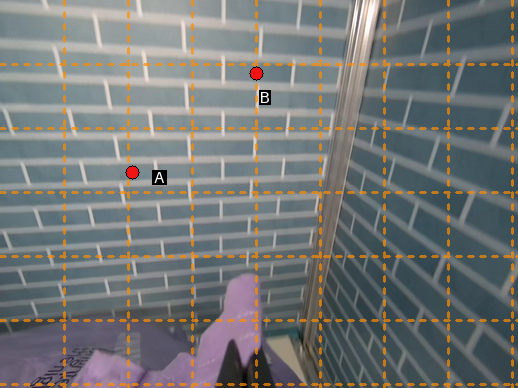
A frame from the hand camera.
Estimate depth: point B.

0.451 m

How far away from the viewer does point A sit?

0.458 m

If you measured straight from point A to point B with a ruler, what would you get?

0.278 m

